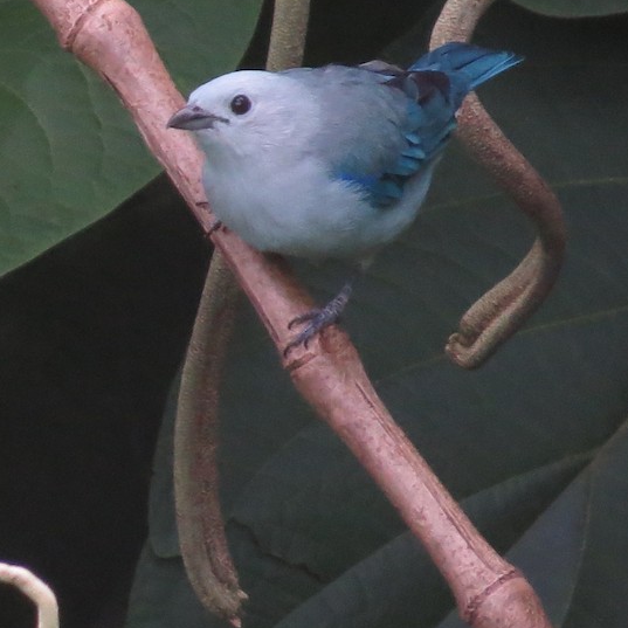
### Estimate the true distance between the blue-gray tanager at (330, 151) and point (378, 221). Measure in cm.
approximately 2.9 cm

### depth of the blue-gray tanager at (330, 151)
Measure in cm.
approximately 72.7 cm

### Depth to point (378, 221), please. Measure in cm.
approximately 73.2 cm

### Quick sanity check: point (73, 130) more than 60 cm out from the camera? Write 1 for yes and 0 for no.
1

